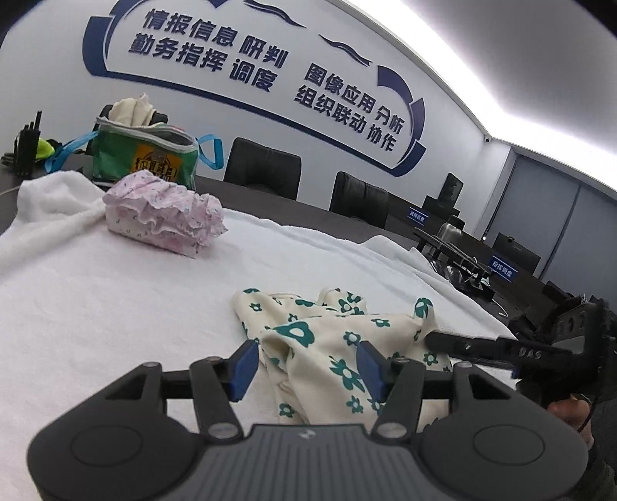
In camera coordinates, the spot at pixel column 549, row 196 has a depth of 10 feet.
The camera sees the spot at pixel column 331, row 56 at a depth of 7 feet.
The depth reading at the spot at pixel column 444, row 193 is 12 feet.
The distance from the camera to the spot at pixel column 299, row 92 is 7 feet.
